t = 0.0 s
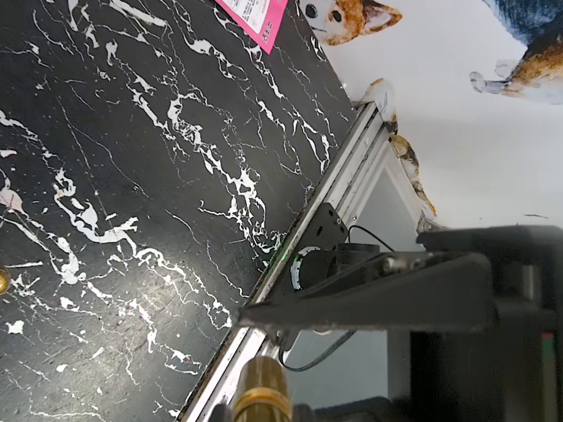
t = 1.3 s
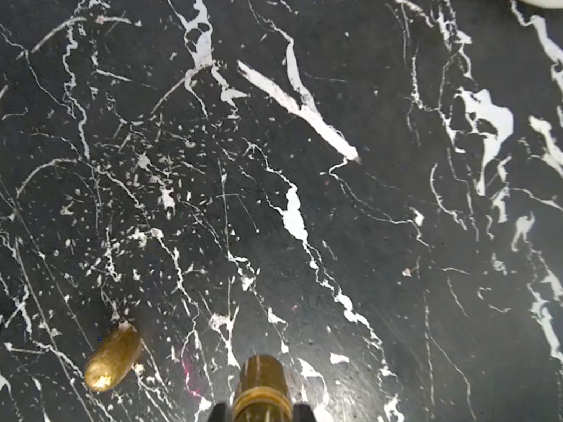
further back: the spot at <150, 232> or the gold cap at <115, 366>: the spot at <150, 232>
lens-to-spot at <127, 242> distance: 187 millimeters
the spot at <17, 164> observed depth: 180 millimeters
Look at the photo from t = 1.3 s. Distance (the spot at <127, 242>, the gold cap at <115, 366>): 59 millimeters
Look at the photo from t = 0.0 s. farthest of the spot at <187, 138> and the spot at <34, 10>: the spot at <187, 138>
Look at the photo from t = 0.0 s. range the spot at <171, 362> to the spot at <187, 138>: 225 millimeters
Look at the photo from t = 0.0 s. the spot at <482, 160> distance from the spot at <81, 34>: 580 millimeters
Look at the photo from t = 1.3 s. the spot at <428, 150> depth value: 209 millimeters
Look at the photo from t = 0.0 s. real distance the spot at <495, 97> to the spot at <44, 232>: 572 millimeters
